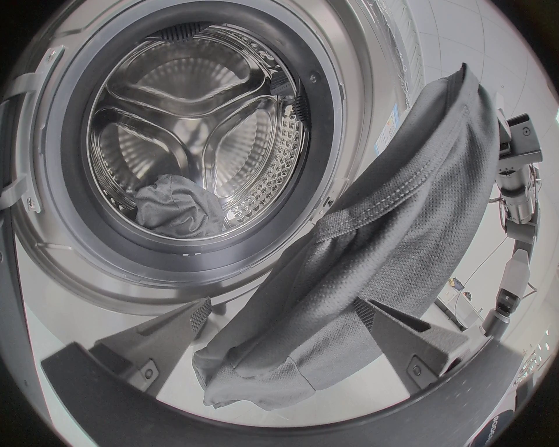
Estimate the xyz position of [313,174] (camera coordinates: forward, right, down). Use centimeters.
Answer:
(22.5, 5.4, -7.4)

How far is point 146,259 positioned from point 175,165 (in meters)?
0.258

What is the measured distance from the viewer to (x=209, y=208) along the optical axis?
0.917 ft

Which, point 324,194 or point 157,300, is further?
point 324,194

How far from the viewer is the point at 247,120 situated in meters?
0.366

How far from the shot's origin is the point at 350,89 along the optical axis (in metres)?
0.147

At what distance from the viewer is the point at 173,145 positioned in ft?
0.941

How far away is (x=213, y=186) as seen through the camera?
40.3 cm

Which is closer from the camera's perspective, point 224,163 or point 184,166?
point 184,166

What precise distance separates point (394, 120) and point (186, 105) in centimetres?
45.0

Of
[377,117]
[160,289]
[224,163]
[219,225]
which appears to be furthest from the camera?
[224,163]

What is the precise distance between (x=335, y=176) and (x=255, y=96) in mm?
325

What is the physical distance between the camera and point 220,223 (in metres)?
0.307

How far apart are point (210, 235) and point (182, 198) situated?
3.21 inches

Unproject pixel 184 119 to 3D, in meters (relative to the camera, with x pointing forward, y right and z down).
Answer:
(0.266, -0.213, -0.232)

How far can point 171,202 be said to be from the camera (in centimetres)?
21.9

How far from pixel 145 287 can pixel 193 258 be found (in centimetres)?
8.1

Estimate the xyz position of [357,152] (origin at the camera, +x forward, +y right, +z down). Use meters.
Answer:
(0.228, 0.135, -0.121)

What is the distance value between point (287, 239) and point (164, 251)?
0.634ft

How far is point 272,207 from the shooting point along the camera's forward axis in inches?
10.98

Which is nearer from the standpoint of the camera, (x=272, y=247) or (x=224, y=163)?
(x=272, y=247)

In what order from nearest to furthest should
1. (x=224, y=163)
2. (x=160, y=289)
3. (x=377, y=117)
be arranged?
(x=160, y=289) < (x=377, y=117) < (x=224, y=163)

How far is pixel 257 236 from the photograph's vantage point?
0.846 ft
